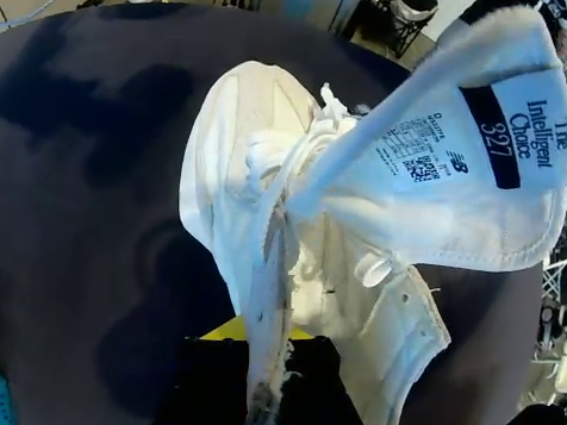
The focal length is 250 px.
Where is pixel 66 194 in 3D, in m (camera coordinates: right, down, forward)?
(-0.228, -0.020, 0.193)

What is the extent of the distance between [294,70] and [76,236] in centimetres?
32.7

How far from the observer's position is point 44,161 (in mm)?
192

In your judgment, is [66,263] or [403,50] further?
[403,50]

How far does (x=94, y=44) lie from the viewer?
246mm

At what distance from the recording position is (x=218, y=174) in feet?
0.384

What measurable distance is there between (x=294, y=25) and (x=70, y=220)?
0.424 m

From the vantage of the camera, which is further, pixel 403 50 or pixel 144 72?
pixel 403 50

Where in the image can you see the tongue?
(474, 151)

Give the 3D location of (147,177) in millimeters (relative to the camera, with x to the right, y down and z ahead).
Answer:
(-133, -35, 220)

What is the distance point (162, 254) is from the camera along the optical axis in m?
0.206

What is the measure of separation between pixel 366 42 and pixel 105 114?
6.906ft

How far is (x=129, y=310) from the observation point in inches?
7.27

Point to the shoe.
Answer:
(343, 269)

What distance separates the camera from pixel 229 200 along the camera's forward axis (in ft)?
0.352

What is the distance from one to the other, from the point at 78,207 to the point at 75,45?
0.310 m

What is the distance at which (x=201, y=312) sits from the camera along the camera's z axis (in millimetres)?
201

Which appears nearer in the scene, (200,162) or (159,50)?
(200,162)

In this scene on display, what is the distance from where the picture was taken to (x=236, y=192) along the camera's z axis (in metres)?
0.104
